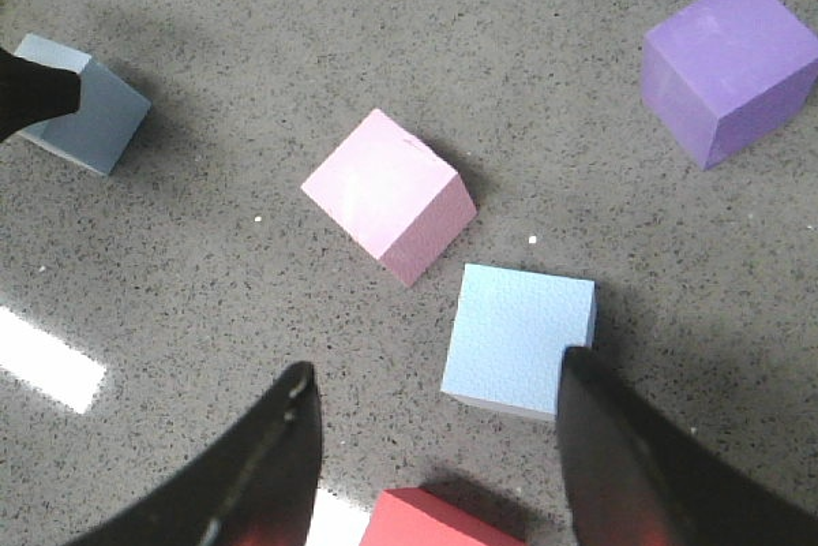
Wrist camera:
With the purple cube @ (731, 66) held fixed, is a leftward move what the gripper needs to line up with it? Reply YES or NO.
NO.
From the camera's viewpoint, is the gripper to the left of the blue block @ (520, 318)? Reply YES or NO.
YES.
The purple cube @ (731, 66) remains still. In the picture, must the blue block @ (520, 318) travel down or up to get to it?
up
Moving the gripper 3in ahead, are its fingertips left short of the blue block @ (520, 318)? Reply YES or NO.
YES.
